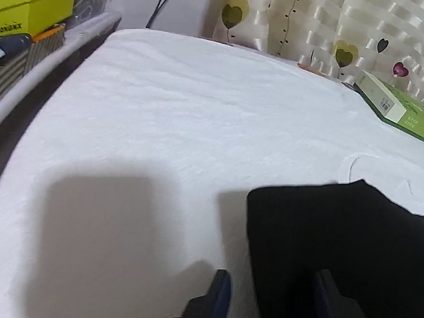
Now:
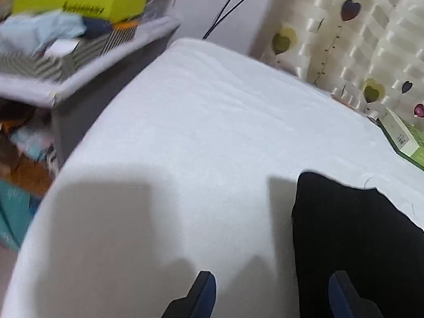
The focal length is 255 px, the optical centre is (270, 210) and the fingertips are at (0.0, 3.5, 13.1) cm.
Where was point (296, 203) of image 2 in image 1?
[250, 225]
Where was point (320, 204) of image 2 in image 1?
[286, 217]
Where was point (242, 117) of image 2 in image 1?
[180, 112]
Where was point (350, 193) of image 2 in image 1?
[329, 192]
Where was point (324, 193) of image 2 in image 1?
[290, 205]
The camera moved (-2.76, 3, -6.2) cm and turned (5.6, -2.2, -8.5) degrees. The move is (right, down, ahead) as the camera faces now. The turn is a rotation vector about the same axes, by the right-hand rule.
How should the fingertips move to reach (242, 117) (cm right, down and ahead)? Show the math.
Same point in image 1: (180, 112)
Lens distortion: too large to triangulate
Depth by eye ≈ 27.9 cm
Right of the camera ≈ -3.2 cm
Down from the camera ≈ -10.7 cm
Offset = (right, down, depth) - fingertips = (-3.2, -10.7, 27.9) - (0.0, 3.5, 13.1) = (-3.2, -14.2, 14.8) cm
Between the fingers? no
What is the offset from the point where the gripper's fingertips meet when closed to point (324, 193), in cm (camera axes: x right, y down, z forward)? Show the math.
Same point in image 1: (290, 205)
Lens distortion: small
Without the rotation = (290, 205) rotated by (-5.6, 2.2, 8.5) degrees = (299, 234)
Disparity in y = 234 - 193 = 41 px
Pixels from centre = 234 - 210 = 24 px
Depth = (focal length × move down - pixels from centre × move ahead) / disparity = (255 × 3 - 24 × (-6.2)) / 41 = (765 - (-148.8)) / 41 = 913.8 / 41 = 22.3 cm
Right of the camera = (x - centre x) × depth / focal length = (324 - 270) × 22.3 / 255 = 4.7 cm
Down from the camera = (y - centre y) × depth / focal length = (193 - 210) × 22.3 / 255 = -1.5 cm
Offset = (right, down, depth) - fingertips = (4.7, -1.5, 22.3) - (0.0, 3.5, 13.1) = (4.7, -5.0, 9.2) cm
Between the fingers? no
